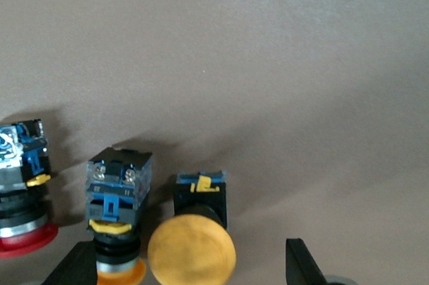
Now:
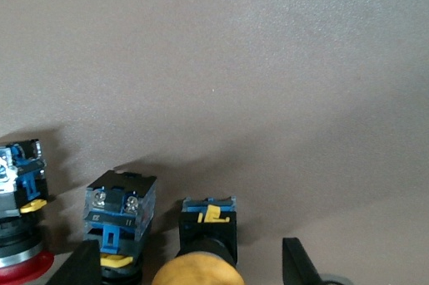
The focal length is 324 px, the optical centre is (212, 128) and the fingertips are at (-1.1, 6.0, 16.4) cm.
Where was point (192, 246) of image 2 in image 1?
[185, 210]
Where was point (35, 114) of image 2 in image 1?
[37, 95]
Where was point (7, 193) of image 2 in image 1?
[14, 168]
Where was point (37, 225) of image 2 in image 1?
[41, 199]
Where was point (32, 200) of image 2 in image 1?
[37, 175]
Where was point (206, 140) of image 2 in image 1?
[198, 118]
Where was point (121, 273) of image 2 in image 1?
[121, 239]
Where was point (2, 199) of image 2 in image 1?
[9, 173]
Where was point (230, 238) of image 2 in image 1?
[220, 206]
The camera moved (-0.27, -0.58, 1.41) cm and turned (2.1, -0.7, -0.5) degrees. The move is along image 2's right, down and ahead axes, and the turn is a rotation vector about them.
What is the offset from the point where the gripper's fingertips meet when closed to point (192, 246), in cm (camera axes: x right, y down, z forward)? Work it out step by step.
In image 1: (185, 210)
Lens distortion: small
Without the rotation = (185, 210) rotated by (-2.1, 0.7, 0.5) degrees = (188, 222)
Shift in y = 222 − 246 = -24 px
Pixels from centre = 222 − 128 = 94 px
Depth = (focal length × move down − pixels from centre × move ahead) / shift = (324 × (-0.58) − 94 × 1.41) / (-24) = (-187.92 − 132.54) / (-24) = -320.46 / (-24) = 13.4 cm
Right of the camera = (x − centre x) × depth / focal length = (192 − 212) × 13.4 / 324 = -0.8 cm
Down from the camera = (y − centre y) × depth / focal length = (246 − 128) × 13.4 / 324 = 4.9 cm
Offset = (right, down, depth) − fingertips = (-0.8, 4.9, 13.4) − (-1.1, 6.0, 16.4) = (0.3, -1.1, -3.0) cm
Between the fingers? maybe
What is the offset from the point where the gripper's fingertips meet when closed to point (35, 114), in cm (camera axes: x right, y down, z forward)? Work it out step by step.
In image 1: (37, 95)
Lens distortion: small
Without the rotation = (37, 95) rotated by (-2.1, 0.7, 0.5) degrees = (43, 106)
Shift in x = 43 − 35 = 8 px, too small to triangulate
Depth by eye ≈ 18.9 cm
Right of the camera ≈ -10.5 cm
Down from the camera ≈ -0.8 cm
Offset = (right, down, depth) − fingertips = (-10.5, -0.8, 18.9) − (-1.1, 6.0, 16.4) = (-9.4, -6.8, 2.5) cm
Between the fingers? no
